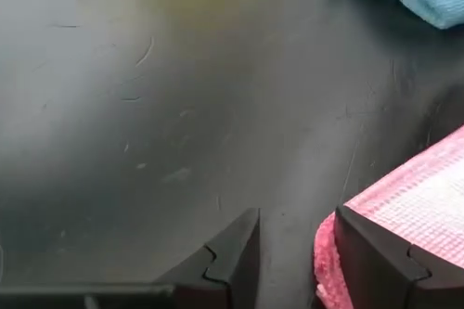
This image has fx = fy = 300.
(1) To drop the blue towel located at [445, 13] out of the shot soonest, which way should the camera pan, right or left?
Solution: left
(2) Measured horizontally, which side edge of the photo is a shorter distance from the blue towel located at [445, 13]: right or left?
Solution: right
